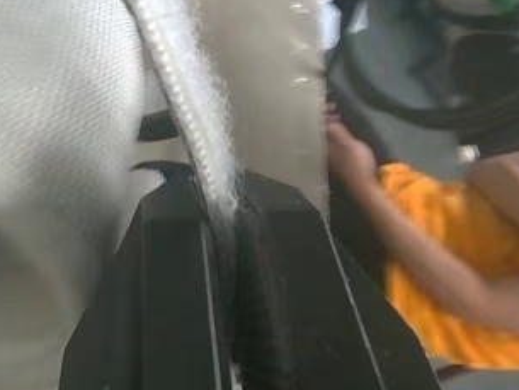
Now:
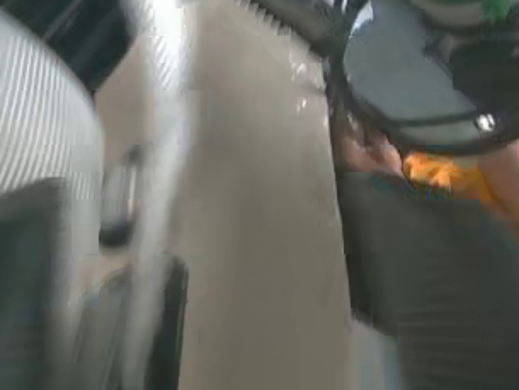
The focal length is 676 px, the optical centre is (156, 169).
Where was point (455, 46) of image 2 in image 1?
[458, 37]
